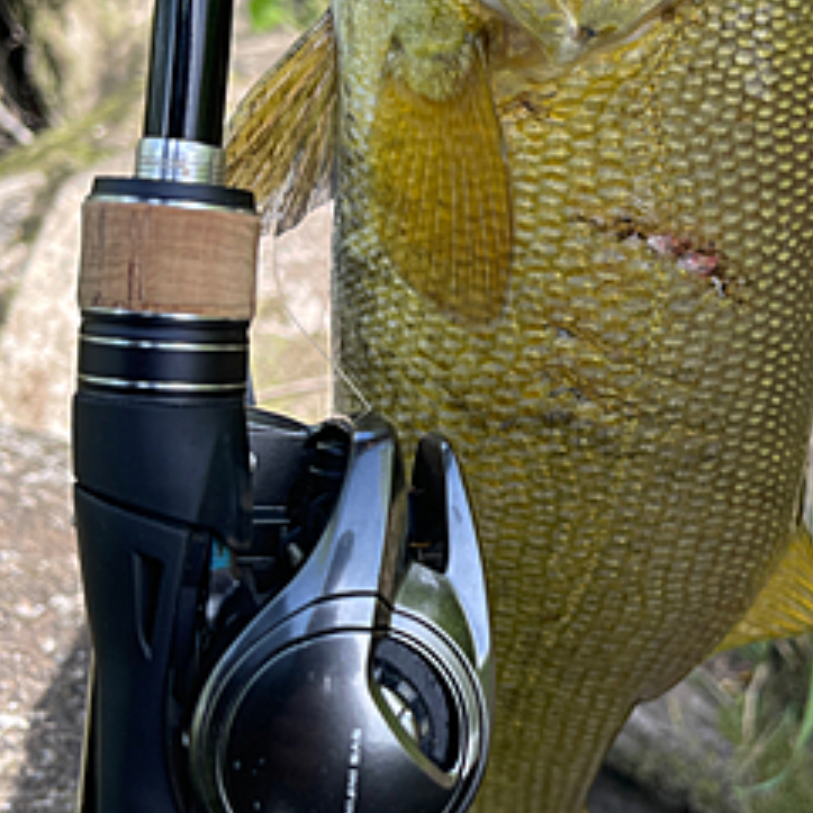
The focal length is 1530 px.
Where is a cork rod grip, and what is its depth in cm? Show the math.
Pixel: (170, 261)
Edges: (82, 251), (254, 268)
Size in the image = √((254 − 82)² + (268 − 251)²) = 173 px
Physical size ≈ 2.5 cm
Depth = focal length × physical size ÷ size in the image = 1530 × 2.5 ÷ 173 = 22.1 cm
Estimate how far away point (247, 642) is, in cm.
21.7
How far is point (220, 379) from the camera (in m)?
0.224
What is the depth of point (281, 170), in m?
0.299
